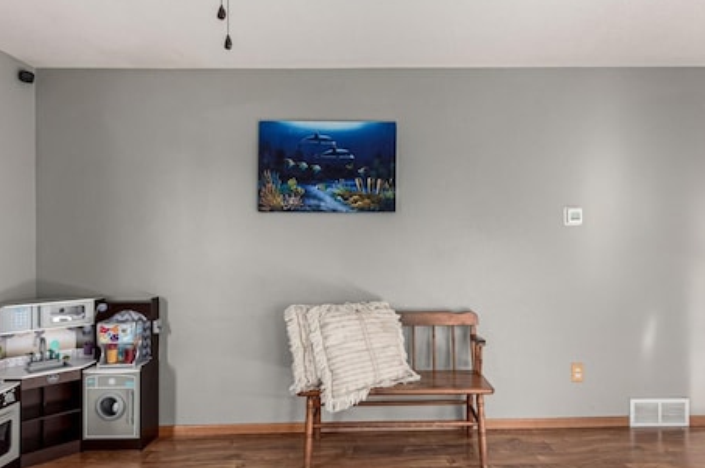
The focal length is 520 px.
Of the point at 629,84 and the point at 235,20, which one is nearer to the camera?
the point at 235,20

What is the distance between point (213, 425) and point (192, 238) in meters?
1.28

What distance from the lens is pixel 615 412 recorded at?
350 centimetres

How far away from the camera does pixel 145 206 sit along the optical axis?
3.72 metres

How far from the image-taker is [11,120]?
11.7 feet

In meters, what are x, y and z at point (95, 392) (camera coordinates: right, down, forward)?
(-1.57, 0.98, 3.37)

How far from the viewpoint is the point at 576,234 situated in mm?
3548

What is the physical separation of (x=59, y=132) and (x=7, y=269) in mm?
971

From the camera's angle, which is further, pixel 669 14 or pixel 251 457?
pixel 251 457

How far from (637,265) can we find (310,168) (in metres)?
2.38

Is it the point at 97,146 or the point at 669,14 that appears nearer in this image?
the point at 669,14

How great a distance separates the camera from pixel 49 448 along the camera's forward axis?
10.8 ft

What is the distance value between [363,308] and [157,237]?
1512 millimetres

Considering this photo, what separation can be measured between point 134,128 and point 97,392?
68.8 inches

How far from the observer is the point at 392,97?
3635 mm

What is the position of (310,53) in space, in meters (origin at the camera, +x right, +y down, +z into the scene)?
(-0.26, -1.16, 3.40)

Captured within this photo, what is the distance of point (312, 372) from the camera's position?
3.19 meters

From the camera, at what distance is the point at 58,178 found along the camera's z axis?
3757 millimetres

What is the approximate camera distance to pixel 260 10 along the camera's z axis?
9.16ft

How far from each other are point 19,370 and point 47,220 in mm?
1053

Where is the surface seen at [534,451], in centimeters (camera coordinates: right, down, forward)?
(113, 134, 314)
